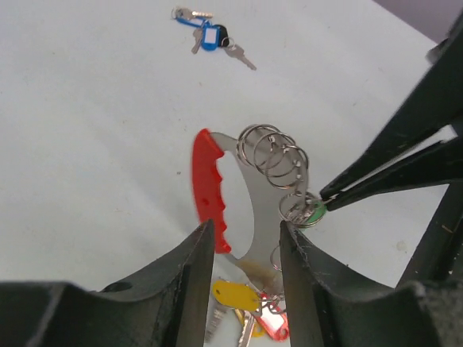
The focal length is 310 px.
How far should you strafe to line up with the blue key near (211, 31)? Left 5.1 cm
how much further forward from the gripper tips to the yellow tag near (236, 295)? 2.2 cm
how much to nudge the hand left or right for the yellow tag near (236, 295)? Left 1.1 cm
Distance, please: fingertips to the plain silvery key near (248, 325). 15.9 cm
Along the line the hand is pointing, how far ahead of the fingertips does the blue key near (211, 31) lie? 36.7 cm
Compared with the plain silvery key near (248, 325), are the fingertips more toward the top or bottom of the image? Top
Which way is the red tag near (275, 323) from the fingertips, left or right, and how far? Right 2.4 cm
